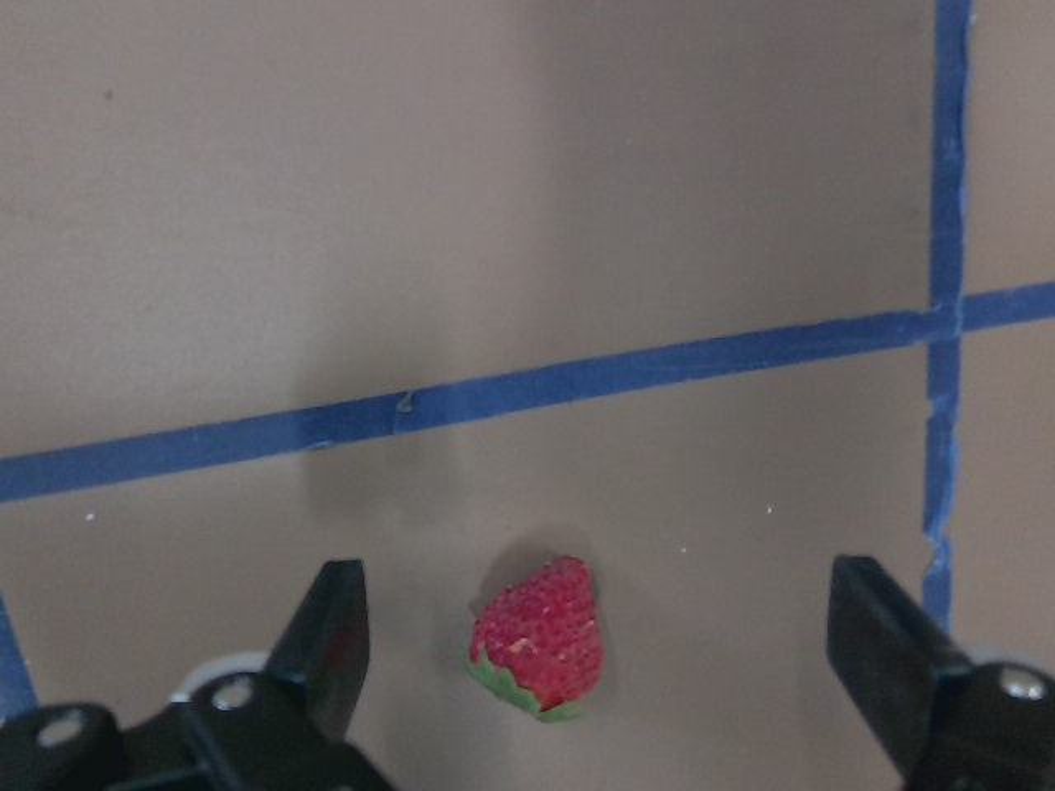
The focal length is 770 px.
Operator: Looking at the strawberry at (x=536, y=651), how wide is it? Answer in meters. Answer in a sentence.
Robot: In reality, the strawberry at (x=536, y=651) is 0.028 m wide.
